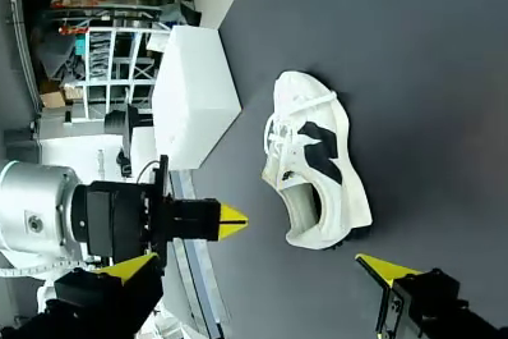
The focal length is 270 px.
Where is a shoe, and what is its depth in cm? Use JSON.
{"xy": [312, 166], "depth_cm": 34.9}
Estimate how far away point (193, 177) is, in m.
1.006
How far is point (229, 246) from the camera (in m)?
0.788
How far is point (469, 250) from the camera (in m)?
0.233
